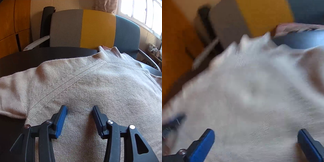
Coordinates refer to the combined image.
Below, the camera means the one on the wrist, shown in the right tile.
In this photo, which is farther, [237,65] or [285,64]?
[237,65]

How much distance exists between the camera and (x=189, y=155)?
60 mm

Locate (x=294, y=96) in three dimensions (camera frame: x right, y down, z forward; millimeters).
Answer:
(79, 22, 147)

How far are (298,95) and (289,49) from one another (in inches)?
5.99

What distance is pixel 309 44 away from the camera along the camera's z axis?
0.231m

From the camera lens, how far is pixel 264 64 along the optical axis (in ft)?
0.781

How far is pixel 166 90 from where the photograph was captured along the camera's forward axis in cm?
103.0

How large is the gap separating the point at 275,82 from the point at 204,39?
63.91 inches

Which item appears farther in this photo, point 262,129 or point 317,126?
point 262,129

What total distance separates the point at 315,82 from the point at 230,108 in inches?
6.26

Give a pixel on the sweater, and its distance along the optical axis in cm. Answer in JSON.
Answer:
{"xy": [265, 98], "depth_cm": 17.1}

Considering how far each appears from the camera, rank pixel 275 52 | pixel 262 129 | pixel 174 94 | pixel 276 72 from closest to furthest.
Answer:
1. pixel 262 129
2. pixel 276 72
3. pixel 275 52
4. pixel 174 94

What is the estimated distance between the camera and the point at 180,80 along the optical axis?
0.709 metres

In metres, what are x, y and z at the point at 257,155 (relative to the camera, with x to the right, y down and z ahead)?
(0.017, 0.100, 0.116)

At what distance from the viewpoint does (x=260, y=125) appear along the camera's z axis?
0.470ft

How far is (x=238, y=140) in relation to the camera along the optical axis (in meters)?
0.145

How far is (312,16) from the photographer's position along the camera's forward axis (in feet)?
1.789
